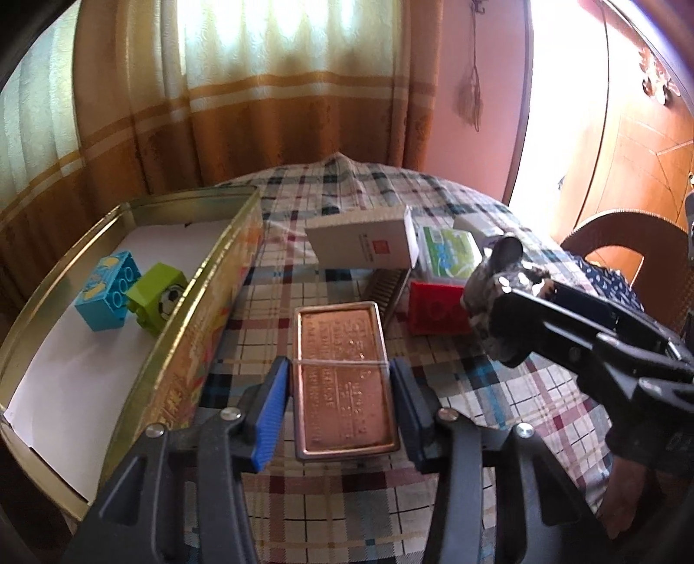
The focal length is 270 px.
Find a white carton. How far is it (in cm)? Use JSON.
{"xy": [359, 242], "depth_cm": 18.7}
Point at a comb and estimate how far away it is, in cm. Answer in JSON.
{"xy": [385, 290], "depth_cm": 18.2}
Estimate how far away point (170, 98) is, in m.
0.404
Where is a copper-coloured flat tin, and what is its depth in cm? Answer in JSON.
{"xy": [342, 377], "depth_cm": 10.8}
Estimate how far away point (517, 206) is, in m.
0.975
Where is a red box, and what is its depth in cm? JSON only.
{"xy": [438, 313], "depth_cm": 15.8}
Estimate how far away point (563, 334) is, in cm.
6.4
